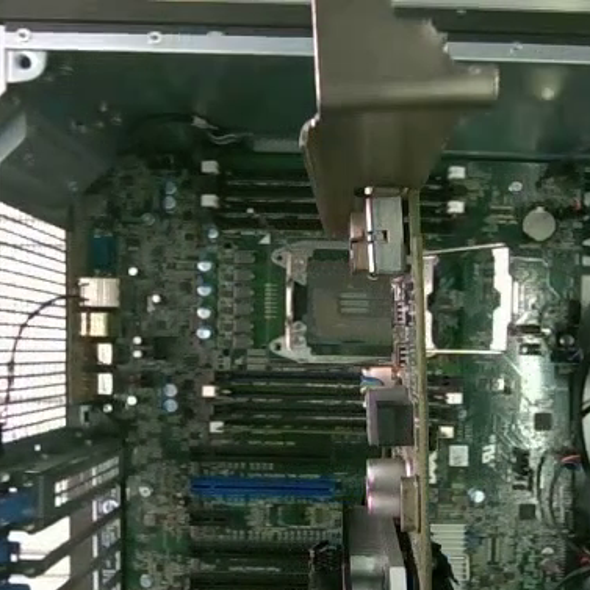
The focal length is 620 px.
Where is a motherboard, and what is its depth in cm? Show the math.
Location: (251, 348)
Endpoints: (100, 390), (565, 386)
Size in pixels = sqrt((565 - 100)^2 + (390 - 386)^2) = 465 px
Real size: about 28.9 cm
Distance from the camera = focal length * real size / size in pixels = 620 * 28.9 / 465 = 38.5 cm
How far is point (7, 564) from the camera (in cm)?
27.9
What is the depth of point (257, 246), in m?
0.38
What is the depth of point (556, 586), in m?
0.39
